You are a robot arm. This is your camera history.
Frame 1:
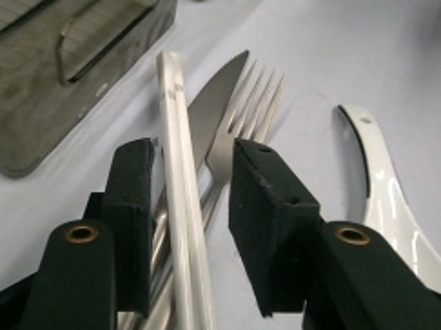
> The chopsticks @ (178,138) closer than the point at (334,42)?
yes
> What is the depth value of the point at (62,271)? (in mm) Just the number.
59
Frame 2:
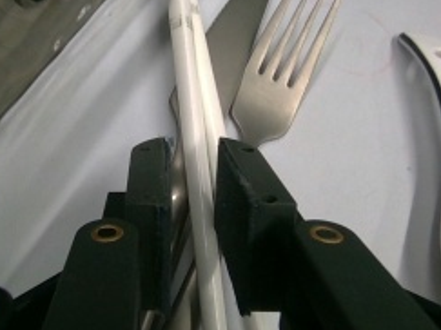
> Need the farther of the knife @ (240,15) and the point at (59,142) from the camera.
knife @ (240,15)
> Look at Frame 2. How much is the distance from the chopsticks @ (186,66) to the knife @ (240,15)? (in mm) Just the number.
42
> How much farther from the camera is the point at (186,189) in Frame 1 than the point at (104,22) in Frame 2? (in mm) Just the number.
31
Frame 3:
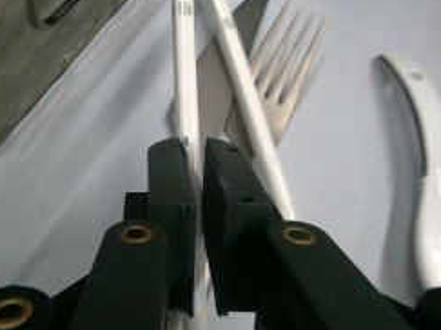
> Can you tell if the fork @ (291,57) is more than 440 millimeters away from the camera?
no
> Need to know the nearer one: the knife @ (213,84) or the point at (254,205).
point at (254,205)
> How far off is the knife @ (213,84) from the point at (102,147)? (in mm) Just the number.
52
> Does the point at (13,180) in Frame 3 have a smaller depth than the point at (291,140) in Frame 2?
yes
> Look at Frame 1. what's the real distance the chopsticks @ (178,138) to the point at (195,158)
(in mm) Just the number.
12
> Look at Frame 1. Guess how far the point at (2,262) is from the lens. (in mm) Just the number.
146
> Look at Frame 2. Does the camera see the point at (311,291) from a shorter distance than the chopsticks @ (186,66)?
yes
